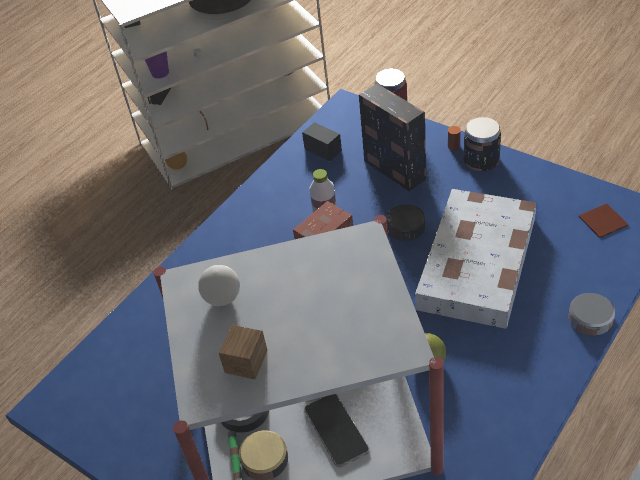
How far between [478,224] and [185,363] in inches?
30.62

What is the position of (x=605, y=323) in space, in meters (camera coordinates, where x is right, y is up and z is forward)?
(0.548, -0.160, 1.689)

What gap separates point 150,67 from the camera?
2959mm

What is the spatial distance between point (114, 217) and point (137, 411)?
1.580 metres

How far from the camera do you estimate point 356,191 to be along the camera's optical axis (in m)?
2.054

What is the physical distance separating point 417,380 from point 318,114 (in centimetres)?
84.8

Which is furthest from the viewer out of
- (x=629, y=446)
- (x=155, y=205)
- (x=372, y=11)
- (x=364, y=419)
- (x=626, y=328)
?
(x=372, y=11)

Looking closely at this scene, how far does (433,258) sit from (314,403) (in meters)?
0.401

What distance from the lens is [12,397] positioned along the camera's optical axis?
8.785ft

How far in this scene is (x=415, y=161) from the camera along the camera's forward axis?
198.7cm

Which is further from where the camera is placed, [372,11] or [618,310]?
[372,11]

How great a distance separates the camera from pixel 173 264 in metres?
1.954

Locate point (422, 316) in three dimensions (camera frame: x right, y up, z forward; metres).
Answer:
(0.208, -0.155, 1.786)

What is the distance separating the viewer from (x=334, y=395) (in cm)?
165.2

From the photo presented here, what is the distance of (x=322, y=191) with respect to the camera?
1910 millimetres

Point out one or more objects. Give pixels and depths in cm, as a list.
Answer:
- can (405,222): 192.2 cm
- block (243,351): 130.1 cm

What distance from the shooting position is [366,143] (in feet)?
6.777

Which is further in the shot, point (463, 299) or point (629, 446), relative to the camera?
point (629, 446)
